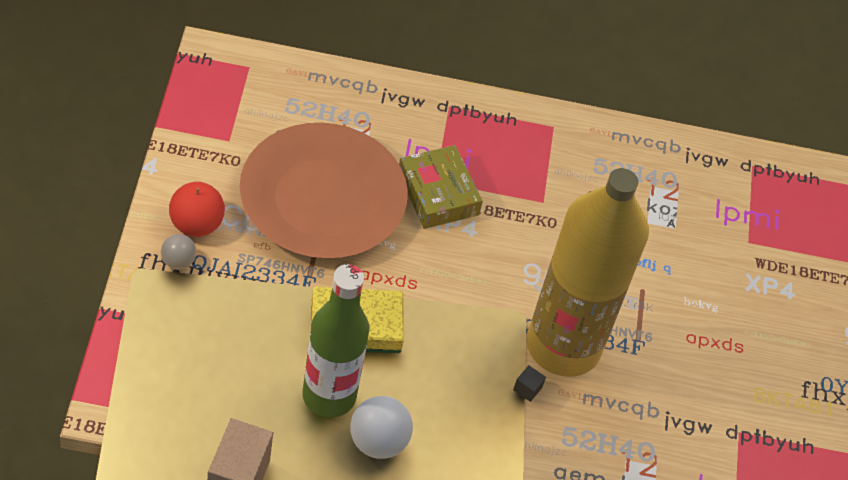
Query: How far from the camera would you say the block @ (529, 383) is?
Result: 197 cm
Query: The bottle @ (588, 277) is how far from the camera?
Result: 185 cm
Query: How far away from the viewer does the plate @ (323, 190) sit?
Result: 211 cm
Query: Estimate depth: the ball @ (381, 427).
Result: 187 cm
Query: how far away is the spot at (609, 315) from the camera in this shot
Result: 192 cm
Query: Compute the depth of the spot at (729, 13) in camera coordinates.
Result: 334 cm
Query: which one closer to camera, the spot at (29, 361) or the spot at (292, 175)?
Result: the spot at (292, 175)
